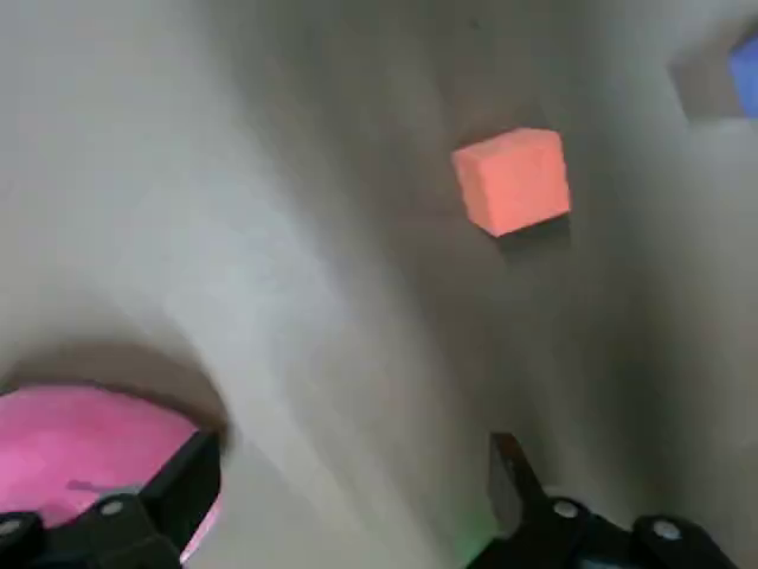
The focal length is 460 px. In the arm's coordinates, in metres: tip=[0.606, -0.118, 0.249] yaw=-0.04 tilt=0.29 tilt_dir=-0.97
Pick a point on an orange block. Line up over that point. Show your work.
Orange block: pixel (512, 180)
Where the gripper would land: (324, 249)
Error right in the picture: about 0.136 m
Error up in the picture: about 0.060 m
Picture right, in the arm's axes = (cos(yaw), sin(yaw)) = (cos(-0.04), sin(-0.04)) = (0.999, -0.040)
Picture up, in the arm's axes = (-sin(yaw), cos(yaw)) = (0.040, 0.999)
Move = error right * picture right + error up * picture up = 0.136 * (0.999, -0.040) + 0.060 * (0.040, 0.999) = (0.138, 0.054) m
New position = tip + move = (0.606, -0.118) + (0.138, 0.054) = (0.744, -0.064) m
Distance to move = sqrt(0.138^2 + 0.054^2) = 0.148 m
Already lined up (within 0.02 m)? 0.148 >= 0.02, so no
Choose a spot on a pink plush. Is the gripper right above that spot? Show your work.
Pink plush: pixel (89, 451)
Where the gripper would land: (324, 249)
Error right in the picture: about -0.170 m
Error up in the picture: about -0.109 m
Picture right, in the arm's axes = (cos(yaw), sin(yaw)) = (cos(-0.04), sin(-0.04)) = (0.999, -0.040)
Picture up, in the arm's axes = (-sin(yaw), cos(yaw)) = (0.040, 0.999)
Move = error right * picture right + error up * picture up = -0.170 * (0.999, -0.040) + (-0.109) * (0.040, 0.999) = (-0.174, -0.102) m
New position = tip + move = (0.606, -0.118) + (-0.174, -0.102) = (0.432, -0.220) m
Distance to move = sqrt((-0.174)^2 + (-0.102)^2) = 0.202 m
Lined up (within 0.02 m)? 0.202 >= 0.02, so no
